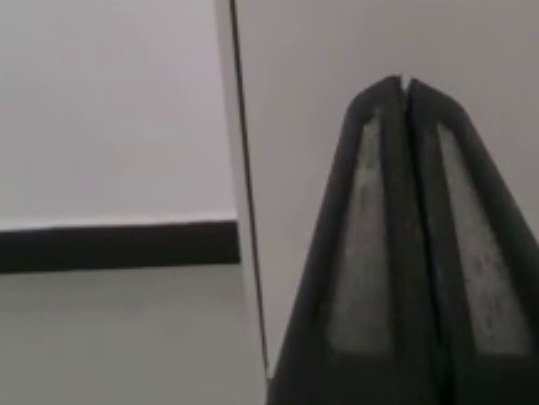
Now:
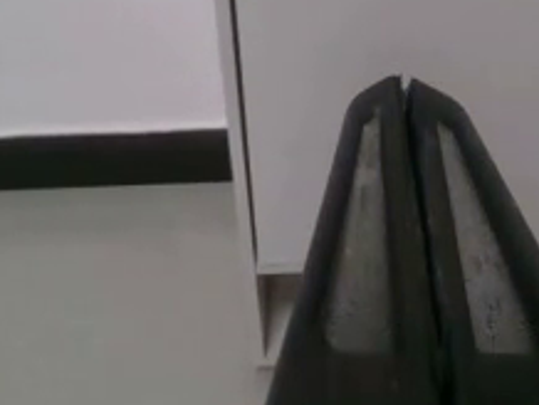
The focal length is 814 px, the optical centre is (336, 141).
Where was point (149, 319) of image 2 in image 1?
[168, 400]
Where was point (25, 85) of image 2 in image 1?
[55, 184]
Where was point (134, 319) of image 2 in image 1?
[155, 400]
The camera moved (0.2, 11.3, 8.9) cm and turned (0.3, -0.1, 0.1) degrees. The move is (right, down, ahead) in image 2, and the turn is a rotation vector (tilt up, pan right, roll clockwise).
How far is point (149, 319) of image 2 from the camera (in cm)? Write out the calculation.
Match in image 1: (168, 400)
Lens distortion: small
Corrected for the turn = (168, 400) rotated by (-0.3, 0.1, -0.1) degrees = (170, 405)
Parallax in y = 405 - 319 = 86 px
Pixels from centre = 405 - 141 = 264 px
Depth = (focal length · move down - pixels from centre · move ahead) / parallax = (814 · 11.3 - 264 · 8.9) / 86 = (9198.2 - 2349.6) / 86 = 6848.6 / 86 = 79.6 cm
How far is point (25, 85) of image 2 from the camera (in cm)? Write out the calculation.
Match in image 1: (55, 184)
Lens distortion: small
Corrected for the turn = (55, 184) rotated by (-0.3, 0.1, -0.1) degrees = (57, 189)
Parallax in y = 189 - 85 = 104 px
Pixels from centre = 189 - 141 = 48 px
Depth = (focal length · move down - pixels from centre · move ahead) / parallax = (814 · 11.3 - 48 · 8.9) / 104 = (9198.2 - 427.2) / 104 = 8771 / 104 = 84.3 cm
